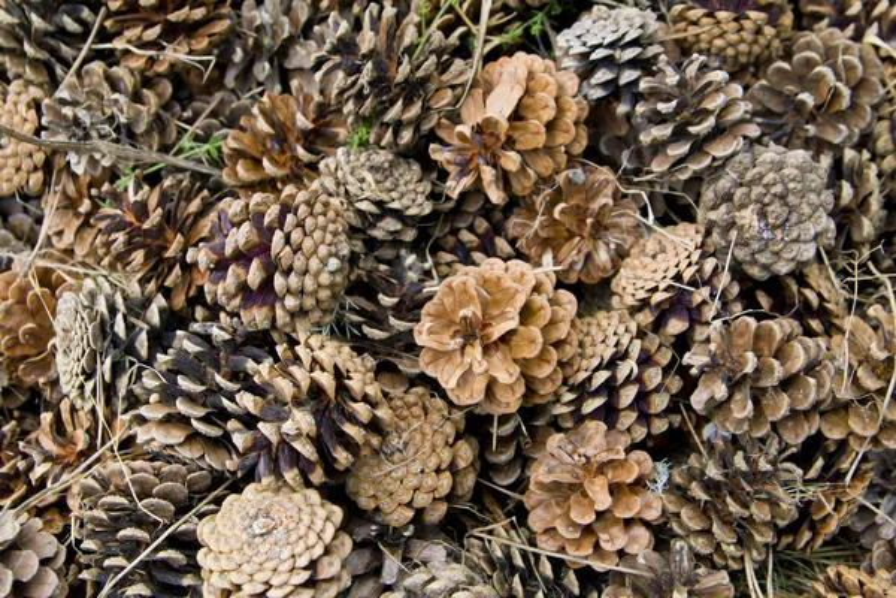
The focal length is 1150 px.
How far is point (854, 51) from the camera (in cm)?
39.5
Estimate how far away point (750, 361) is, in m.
0.36
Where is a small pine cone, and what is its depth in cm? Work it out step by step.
Pixel: (277, 257)
Opposite edges: (205, 283), (347, 238)
Apparent span = sqrt((347 - 205)**2 + (283 - 238)**2) = 149 px
Actual span ~ 4.6 cm
Depth = focal length * actual span / apparent span = 1150 * 4.6 / 149 = 35.5 cm
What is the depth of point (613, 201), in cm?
39.3
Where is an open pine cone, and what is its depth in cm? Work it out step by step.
Pixel: (498, 335)
Opposite edges: (420, 356), (574, 316)
Apparent span = sqrt((574 - 420)**2 + (356 - 316)**2) = 159 px
Actual span ~ 5.0 cm
Depth = focal length * actual span / apparent span = 1150 * 5.0 / 159 = 36.2 cm
